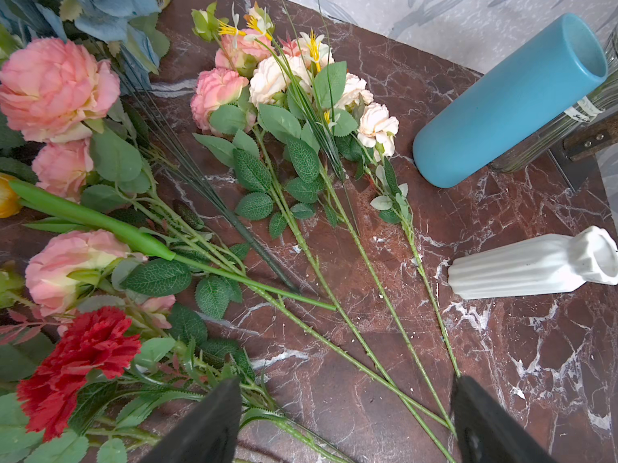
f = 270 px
> Tell me the move, in the camera's own directions (left/right, up/down, forward/back), that brings the red flower at 93,345 to where the white ribbed vase at 546,264 is. [mm] Positive means right and down and forward. Format: JSON
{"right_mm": 363, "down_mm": -37, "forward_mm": 109}
> with the blue vase at 557,67 as reference, is the white ribbed vase at 546,264 up or down in the image
Format: JSON
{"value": "down"}
> The blue vase at 557,67 is fixed. To meet it, should the red flower go farther from the camera or closer to the camera? Reply with one of those two words. Format: JSON
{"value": "farther"}
> Is the width of the blue vase at 557,67 smaller than 200 millimeters? Format: JSON
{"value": true}
> quick one: does the red flower move right or left to get to the blue vase at 557,67? Format: JSON
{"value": "right"}
